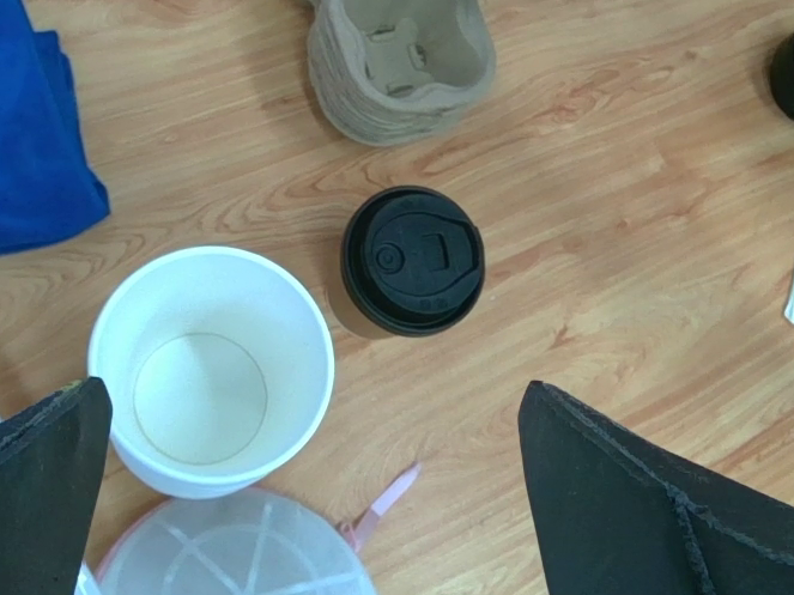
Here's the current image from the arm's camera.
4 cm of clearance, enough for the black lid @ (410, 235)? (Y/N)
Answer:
N
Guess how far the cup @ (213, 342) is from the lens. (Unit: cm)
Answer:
37.1 cm
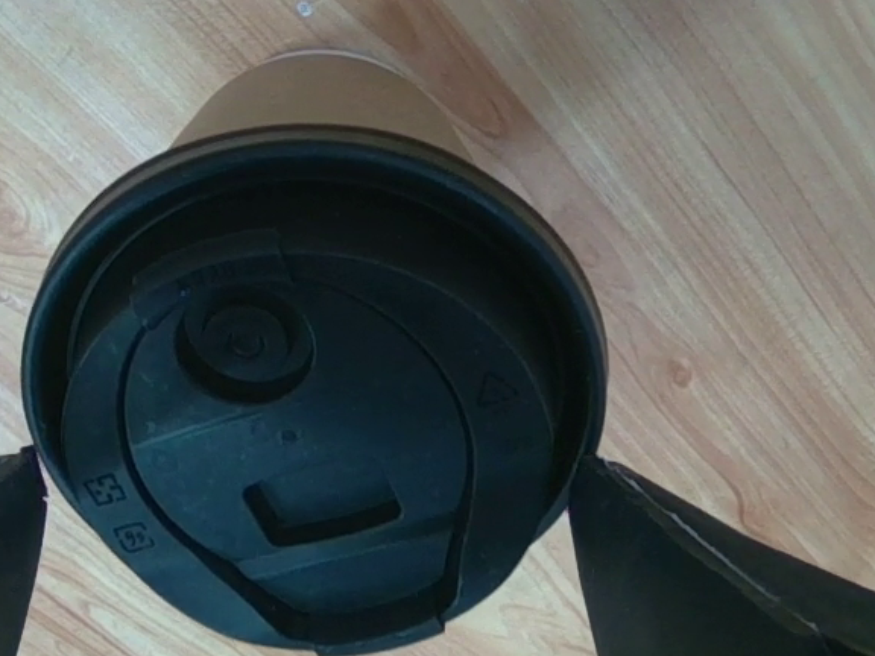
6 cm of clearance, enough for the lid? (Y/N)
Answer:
N
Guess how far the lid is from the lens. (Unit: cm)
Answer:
13.0 cm
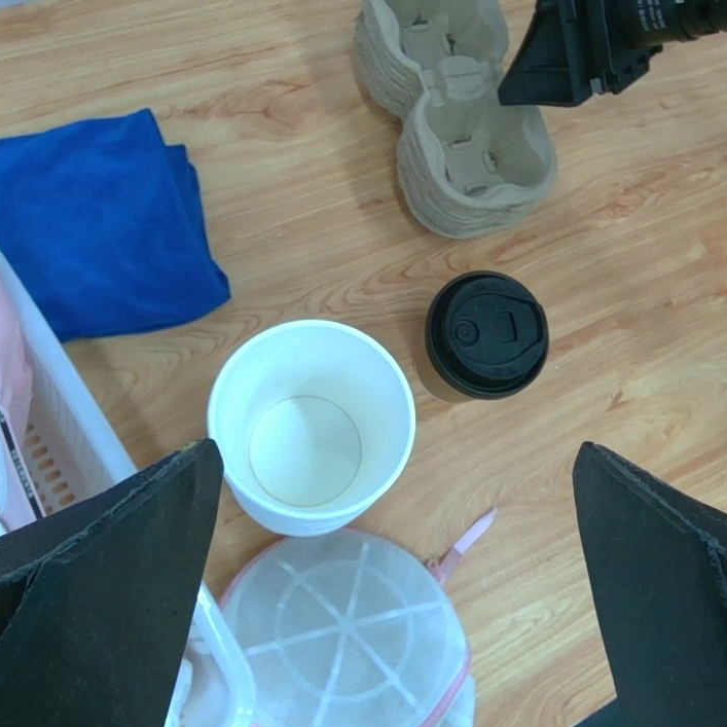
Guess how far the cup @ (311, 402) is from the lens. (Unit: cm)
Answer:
37.5 cm
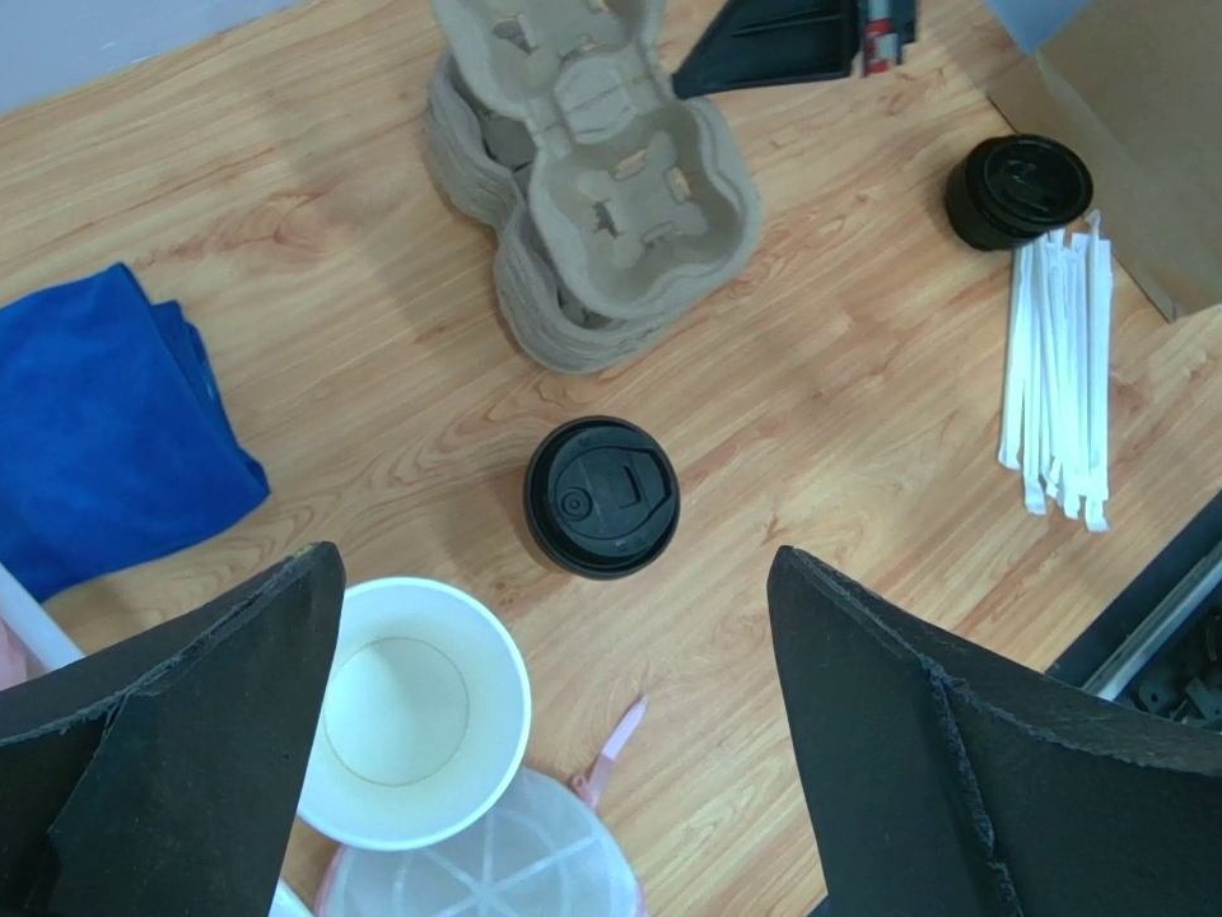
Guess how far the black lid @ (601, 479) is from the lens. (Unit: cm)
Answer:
44.2 cm
